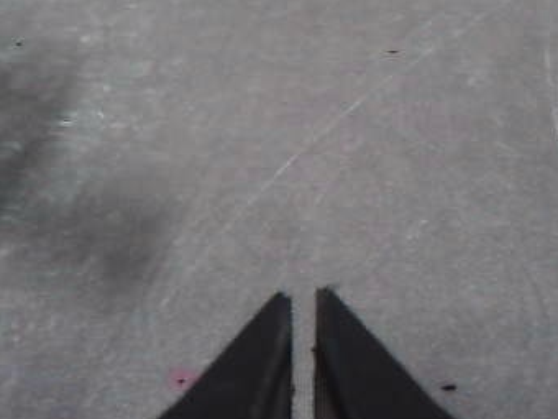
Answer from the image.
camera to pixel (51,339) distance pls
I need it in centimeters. 27.0 centimeters
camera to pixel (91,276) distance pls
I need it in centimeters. 29.4 centimeters
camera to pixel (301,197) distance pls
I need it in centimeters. 33.3 centimeters
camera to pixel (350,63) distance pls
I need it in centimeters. 42.9 centimeters
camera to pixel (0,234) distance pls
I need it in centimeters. 31.1 centimeters
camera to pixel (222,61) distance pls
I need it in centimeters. 42.8 centimeters
